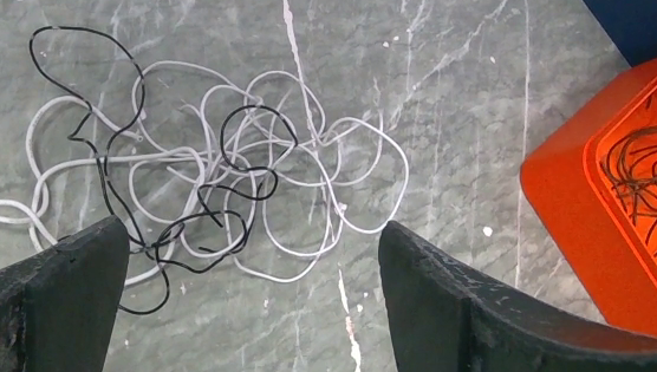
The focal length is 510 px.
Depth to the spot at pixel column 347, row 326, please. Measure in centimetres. 30.3 cm
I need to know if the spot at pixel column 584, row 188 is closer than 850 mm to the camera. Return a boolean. true
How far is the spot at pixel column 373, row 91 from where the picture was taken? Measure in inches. 13.4 in
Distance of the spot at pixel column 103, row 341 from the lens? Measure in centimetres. 12.4 cm
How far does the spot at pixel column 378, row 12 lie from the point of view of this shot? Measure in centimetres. 35.6 cm
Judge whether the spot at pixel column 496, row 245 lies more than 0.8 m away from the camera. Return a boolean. false
